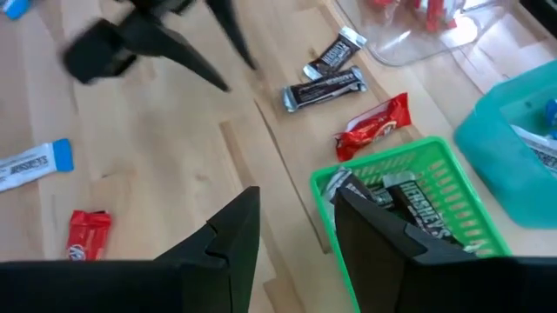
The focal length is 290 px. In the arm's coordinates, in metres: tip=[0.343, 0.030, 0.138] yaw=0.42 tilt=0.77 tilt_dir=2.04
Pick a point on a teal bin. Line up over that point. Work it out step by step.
Teal bin: at (520, 183)
Going straight down, the gripper lands at: (298, 244)
Gap right in the image ~ 0.180 m
Gap up in the image ~ 0.043 m
Image right, in the arm's axes = (cos(yaw), sin(yaw)) = (cos(0.42), sin(0.42)) = (0.913, 0.408)
Image up, in the arm's axes = (-sin(yaw), cos(yaw)) = (-0.408, 0.913)
Move = gap right * image right + gap up * image up = 0.180 * (0.913, 0.408) + 0.043 * (-0.408, 0.913) = (0.147, 0.113) m
Target = tip + move = (0.343, 0.030) + (0.147, 0.113) = (0.490, 0.143) m
Length of the move = sqrt(0.147**2 + 0.113**2) = 0.185 m
Lined up already (within 0.02 m)? 0.185 >= 0.02, so no
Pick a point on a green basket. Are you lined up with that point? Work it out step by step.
Green basket: at (424, 156)
Going straight down, the gripper lands at: (298, 244)
Gap right in the image ~ 0.105 m
Gap up in the image ~ 0.065 m
Image right, in the arm's axes = (cos(yaw), sin(yaw)) = (cos(0.42), sin(0.42)) = (0.913, 0.408)
Image up, in the arm's axes = (-sin(yaw), cos(yaw)) = (-0.408, 0.913)
Move = gap right * image right + gap up * image up = 0.105 * (0.913, 0.408) + 0.065 * (-0.408, 0.913) = (0.069, 0.102) m
Target = tip + move = (0.343, 0.030) + (0.069, 0.102) = (0.412, 0.132) m
Length of the move = sqrt(0.069**2 + 0.102**2) = 0.123 m
Lined up (within 0.02 m)? 0.123 >= 0.02, so no
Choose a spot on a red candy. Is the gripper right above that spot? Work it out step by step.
Red candy: at (381, 120)
Going straight down, the gripper lands at: (298, 244)
Gap right in the image ~ 0.081 m
Gap up in the image ~ 0.110 m
Image right, in the arm's axes = (cos(yaw), sin(yaw)) = (cos(0.42), sin(0.42)) = (0.913, 0.408)
Image up, in the arm's axes = (-sin(yaw), cos(yaw)) = (-0.408, 0.913)
Move = gap right * image right + gap up * image up = 0.081 * (0.913, 0.408) + 0.110 * (-0.408, 0.913) = (0.029, 0.133) m
Target = tip + move = (0.343, 0.030) + (0.029, 0.133) = (0.372, 0.163) m
Length of the move = sqrt(0.029**2 + 0.133**2) = 0.136 m
Lined up (within 0.02 m)? 0.136 >= 0.02, so no
